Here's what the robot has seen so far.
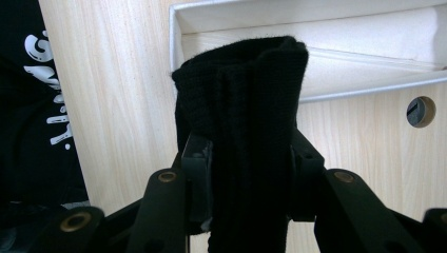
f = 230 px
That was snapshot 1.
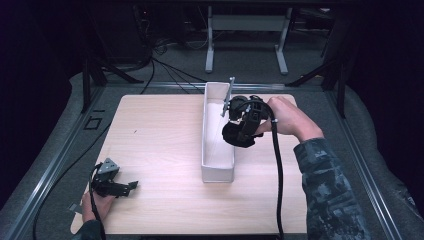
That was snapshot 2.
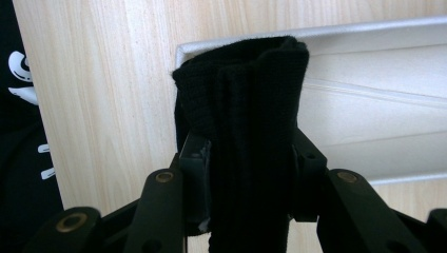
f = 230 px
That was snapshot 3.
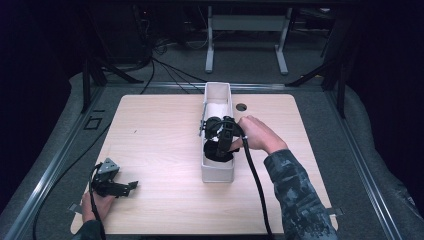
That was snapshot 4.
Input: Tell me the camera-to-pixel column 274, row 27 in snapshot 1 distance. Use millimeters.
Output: 312 mm.
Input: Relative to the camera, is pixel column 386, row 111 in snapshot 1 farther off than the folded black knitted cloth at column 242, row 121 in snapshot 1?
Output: Yes.
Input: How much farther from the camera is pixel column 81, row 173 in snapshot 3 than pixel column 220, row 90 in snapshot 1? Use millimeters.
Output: 175 mm.
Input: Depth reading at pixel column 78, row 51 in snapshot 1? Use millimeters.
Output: 296 mm.
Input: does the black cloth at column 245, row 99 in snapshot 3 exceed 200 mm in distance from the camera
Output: No.
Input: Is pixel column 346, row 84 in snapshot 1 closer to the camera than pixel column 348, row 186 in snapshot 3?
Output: No.
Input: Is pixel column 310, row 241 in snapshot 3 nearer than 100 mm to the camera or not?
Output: No.
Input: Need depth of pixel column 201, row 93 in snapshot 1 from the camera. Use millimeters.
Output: 81 mm.
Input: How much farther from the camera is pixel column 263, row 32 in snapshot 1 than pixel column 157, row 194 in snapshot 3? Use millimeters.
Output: 250 mm.
